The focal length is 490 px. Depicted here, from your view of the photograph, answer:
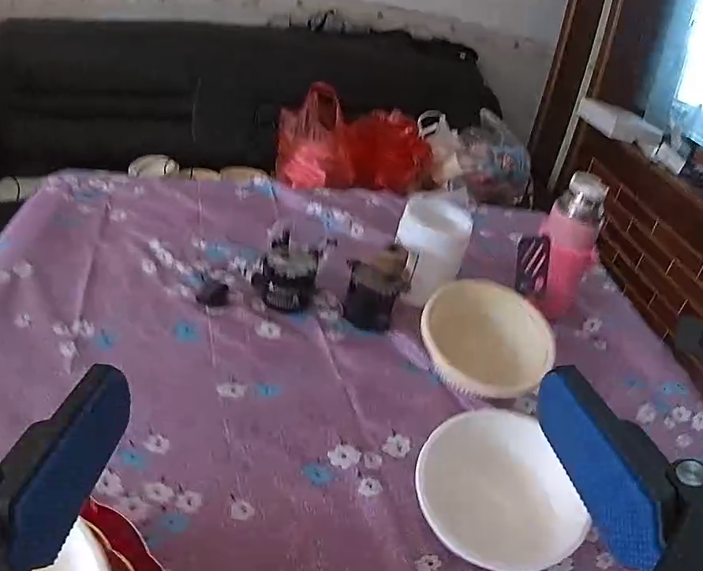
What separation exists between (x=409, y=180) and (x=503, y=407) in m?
0.962

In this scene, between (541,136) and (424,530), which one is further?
(541,136)

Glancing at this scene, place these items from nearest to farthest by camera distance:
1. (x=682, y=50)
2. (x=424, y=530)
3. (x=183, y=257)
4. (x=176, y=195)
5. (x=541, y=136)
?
(x=424, y=530) → (x=183, y=257) → (x=176, y=195) → (x=682, y=50) → (x=541, y=136)

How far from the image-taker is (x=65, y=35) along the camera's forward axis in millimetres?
1202

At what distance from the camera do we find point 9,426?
1.061 ft

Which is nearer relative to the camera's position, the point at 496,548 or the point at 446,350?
the point at 496,548

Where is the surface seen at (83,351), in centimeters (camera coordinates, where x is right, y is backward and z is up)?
(-25.8, -41.7, -7.0)

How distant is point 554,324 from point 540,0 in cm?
166.5

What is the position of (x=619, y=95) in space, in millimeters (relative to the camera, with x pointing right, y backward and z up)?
(918, -1368, 611)

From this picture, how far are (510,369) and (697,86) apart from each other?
1.300 metres

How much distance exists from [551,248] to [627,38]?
1.229 metres

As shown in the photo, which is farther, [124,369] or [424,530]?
[124,369]

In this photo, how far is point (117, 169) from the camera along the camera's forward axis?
1334 mm

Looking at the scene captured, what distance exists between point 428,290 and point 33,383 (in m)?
0.437

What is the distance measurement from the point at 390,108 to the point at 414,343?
1.161 metres

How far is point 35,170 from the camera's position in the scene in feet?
4.161

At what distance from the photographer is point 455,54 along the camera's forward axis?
1.577m

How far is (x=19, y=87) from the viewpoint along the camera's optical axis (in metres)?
1.183

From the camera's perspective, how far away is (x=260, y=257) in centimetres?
60.0

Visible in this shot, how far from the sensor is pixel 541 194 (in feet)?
4.894

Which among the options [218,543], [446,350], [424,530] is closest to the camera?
[218,543]

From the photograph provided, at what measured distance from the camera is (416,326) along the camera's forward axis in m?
0.552

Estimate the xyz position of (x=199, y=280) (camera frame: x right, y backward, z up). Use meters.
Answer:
(-0.176, -0.545, 0.004)
